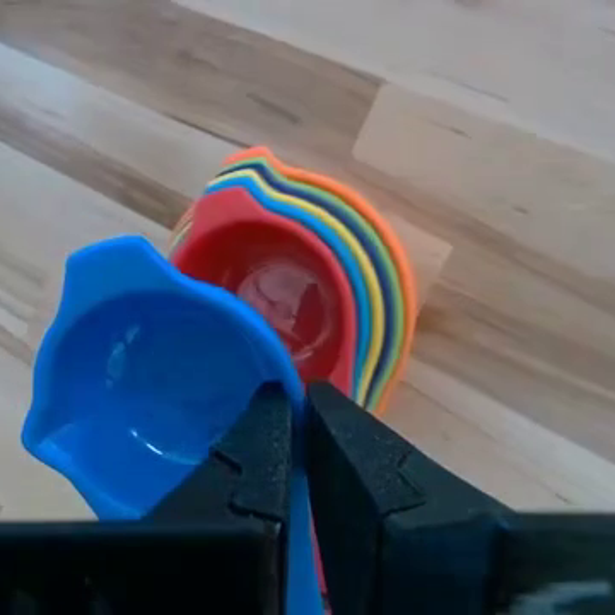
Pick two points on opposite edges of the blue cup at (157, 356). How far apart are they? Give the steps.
Real size ≈ 5.4 cm
Endpoints: (22, 432), (249, 306)
Size in the image = √((249 − 22)² + (432 − 306)²) = 260 px
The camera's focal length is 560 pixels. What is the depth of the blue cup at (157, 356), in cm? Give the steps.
Depth = focal length × real size ÷ size in the image = 560 × 5.4 ÷ 260 = 11.6 cm
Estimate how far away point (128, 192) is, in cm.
25.2
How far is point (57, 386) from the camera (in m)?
0.12
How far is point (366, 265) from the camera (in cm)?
15.5
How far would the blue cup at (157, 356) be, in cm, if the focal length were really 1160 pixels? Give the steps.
Depth = focal length × real size ÷ size in the image = 1160 × 5.4 ÷ 260 = 24.1 cm
